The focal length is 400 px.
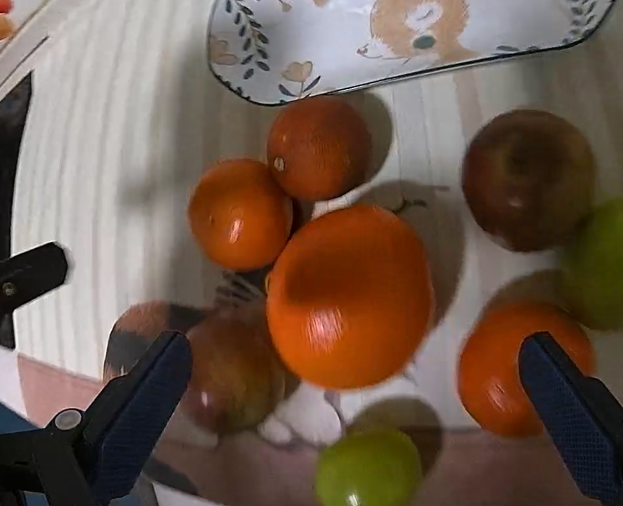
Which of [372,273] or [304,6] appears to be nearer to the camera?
[372,273]

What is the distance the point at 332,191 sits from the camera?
0.638ft

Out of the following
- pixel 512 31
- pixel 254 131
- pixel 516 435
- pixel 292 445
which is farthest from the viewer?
pixel 254 131

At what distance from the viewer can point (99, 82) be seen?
1.151 feet

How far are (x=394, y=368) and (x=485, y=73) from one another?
0.545 ft

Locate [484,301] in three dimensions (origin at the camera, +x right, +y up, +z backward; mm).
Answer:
(88, -26, -190)

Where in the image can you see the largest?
(350, 295)

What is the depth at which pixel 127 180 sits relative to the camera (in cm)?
31.2

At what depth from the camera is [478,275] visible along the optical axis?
7.58 inches

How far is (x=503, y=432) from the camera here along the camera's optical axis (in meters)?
0.144

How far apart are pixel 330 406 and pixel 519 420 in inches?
4.49

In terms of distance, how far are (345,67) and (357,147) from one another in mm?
66

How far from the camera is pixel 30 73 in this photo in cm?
45.0

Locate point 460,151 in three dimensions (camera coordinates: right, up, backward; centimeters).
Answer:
(8.0, 5.4, -19.9)

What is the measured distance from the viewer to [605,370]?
0.159 meters

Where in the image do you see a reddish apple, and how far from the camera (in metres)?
(234, 379), 0.194 metres

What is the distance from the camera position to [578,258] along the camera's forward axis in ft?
0.455

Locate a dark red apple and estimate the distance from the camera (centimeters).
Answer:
(528,180), 13.5 centimeters

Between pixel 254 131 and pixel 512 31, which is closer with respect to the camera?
pixel 512 31

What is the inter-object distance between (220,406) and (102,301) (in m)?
0.188

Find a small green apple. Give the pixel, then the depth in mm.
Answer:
(367, 477), 169 mm
